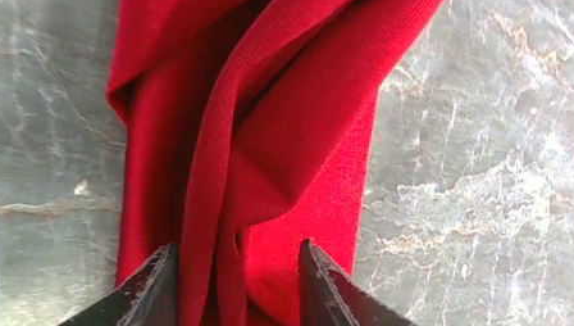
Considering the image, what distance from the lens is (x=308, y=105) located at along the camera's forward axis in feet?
0.474

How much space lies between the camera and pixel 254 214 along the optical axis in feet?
0.482

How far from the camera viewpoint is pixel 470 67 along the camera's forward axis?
22.0 centimetres

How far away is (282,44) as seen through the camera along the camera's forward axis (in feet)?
0.444

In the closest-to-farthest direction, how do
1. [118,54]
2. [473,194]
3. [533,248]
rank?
1. [118,54]
2. [473,194]
3. [533,248]

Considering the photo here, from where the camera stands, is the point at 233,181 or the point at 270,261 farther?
the point at 270,261

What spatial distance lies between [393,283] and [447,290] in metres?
0.033

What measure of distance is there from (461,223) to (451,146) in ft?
0.117

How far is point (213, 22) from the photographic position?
0.481 feet

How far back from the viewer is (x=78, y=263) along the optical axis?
0.508ft

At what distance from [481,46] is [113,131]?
0.144 meters

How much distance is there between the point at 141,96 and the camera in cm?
14.4

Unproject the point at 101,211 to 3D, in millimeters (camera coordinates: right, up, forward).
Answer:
(-53, -14, 156)

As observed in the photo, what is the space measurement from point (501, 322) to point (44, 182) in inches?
8.69

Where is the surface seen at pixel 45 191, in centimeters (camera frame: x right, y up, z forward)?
(-6.6, -0.8, 14.6)

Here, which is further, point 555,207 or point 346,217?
point 555,207

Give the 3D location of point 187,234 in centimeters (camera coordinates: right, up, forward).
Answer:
(-2.6, -1.8, 14.0)

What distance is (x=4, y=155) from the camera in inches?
5.47

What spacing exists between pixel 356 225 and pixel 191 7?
0.318 ft

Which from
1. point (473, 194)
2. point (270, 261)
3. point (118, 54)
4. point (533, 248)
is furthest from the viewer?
point (533, 248)

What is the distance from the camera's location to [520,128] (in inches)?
9.58

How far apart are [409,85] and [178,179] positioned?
0.097 m

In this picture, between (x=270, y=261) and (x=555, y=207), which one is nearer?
(x=270, y=261)
